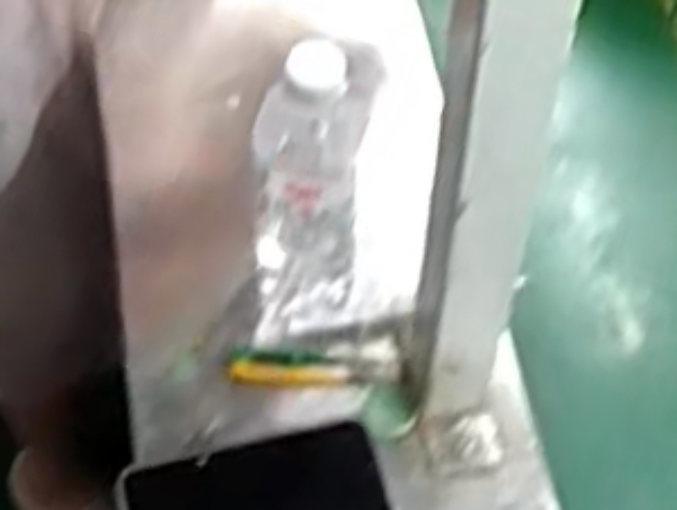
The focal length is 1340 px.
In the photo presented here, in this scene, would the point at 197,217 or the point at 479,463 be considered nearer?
the point at 479,463

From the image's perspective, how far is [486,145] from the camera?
1.861 feet

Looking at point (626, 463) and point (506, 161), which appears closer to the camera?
point (506, 161)

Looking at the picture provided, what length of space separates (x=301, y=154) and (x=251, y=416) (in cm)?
17.3

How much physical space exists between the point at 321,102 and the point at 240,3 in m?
0.285

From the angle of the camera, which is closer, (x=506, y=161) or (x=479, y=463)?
(x=506, y=161)

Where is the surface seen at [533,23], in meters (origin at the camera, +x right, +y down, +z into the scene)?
(0.075, -0.088, 0.512)

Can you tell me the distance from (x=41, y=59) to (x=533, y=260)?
385 millimetres

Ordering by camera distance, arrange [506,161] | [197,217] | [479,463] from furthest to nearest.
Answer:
[197,217] → [479,463] → [506,161]

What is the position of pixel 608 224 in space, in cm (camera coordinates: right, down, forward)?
(17.9, -2.1, 90.0)

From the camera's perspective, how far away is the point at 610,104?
945mm

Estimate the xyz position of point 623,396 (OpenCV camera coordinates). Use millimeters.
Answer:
(177, 87, 844)

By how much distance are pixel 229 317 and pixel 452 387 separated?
0.525 ft

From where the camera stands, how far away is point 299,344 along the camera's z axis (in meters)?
0.829

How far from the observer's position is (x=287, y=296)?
32.83 inches

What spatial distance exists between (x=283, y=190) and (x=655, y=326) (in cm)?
28.4

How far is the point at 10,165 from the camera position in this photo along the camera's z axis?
1.014 meters

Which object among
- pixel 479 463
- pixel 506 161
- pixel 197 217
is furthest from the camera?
pixel 197 217

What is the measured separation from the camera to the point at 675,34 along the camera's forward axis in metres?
0.984

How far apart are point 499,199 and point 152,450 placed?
0.287 metres

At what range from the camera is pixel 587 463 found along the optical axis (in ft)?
2.681

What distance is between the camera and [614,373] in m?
0.850

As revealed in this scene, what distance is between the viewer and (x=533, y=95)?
1.789 feet
